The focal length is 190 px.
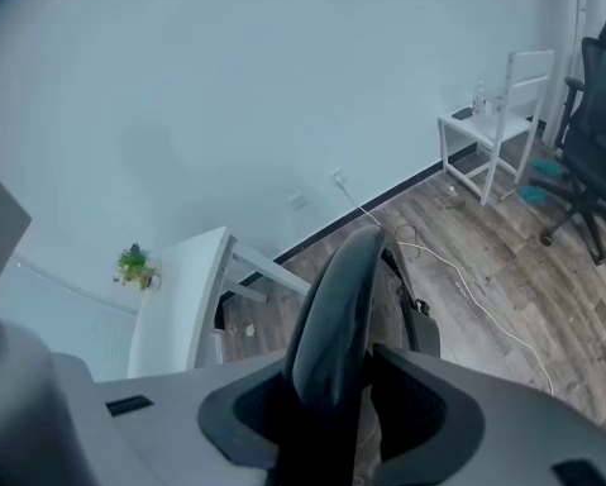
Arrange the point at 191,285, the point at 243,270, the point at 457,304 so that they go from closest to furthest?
the point at 191,285 < the point at 457,304 < the point at 243,270

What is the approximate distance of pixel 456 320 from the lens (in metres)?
0.681

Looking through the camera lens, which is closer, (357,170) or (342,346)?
(342,346)

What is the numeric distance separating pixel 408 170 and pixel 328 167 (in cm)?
55.0

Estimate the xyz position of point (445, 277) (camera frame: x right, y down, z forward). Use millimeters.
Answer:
(732, 180, 799)

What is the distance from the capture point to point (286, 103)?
712mm

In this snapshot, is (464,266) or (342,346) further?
(464,266)

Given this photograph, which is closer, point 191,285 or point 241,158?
point 191,285

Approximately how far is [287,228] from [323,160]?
0.480 meters

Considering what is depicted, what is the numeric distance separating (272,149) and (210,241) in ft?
1.694

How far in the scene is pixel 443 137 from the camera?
2.892 ft

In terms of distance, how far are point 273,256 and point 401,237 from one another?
0.875m

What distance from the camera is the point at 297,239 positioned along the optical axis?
4.323ft

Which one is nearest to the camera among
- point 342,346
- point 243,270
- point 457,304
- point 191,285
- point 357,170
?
point 342,346

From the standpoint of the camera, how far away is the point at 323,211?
1194mm

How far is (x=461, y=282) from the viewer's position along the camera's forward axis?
0.742m

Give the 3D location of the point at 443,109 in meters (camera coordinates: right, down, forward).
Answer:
(0.756, -0.792, 0.777)

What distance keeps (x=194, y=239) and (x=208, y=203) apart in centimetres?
36.3

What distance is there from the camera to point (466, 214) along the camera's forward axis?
2.858 ft

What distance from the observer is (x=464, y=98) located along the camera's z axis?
28.18 inches

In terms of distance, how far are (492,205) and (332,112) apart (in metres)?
1.073

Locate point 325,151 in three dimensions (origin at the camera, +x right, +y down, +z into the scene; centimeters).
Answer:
(10.1, -46.2, 90.7)

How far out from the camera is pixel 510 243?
0.653 meters
